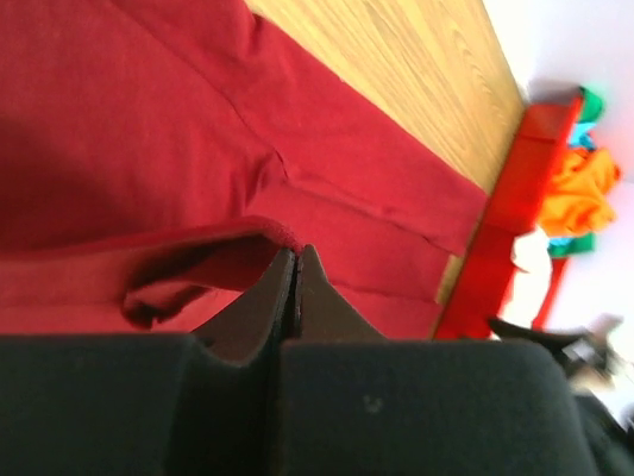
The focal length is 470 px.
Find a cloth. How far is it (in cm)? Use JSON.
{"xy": [577, 208], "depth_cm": 67.0}
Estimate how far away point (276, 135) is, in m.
0.338
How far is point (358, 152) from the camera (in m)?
0.417
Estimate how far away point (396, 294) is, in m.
0.545
